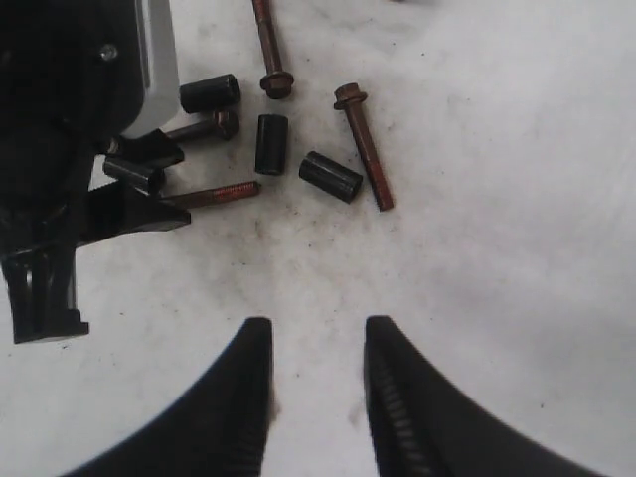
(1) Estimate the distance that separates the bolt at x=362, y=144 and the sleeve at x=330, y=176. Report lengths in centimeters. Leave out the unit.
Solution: 2.6
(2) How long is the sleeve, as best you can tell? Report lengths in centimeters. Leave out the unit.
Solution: 3.6
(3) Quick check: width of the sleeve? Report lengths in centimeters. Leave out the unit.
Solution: 1.7
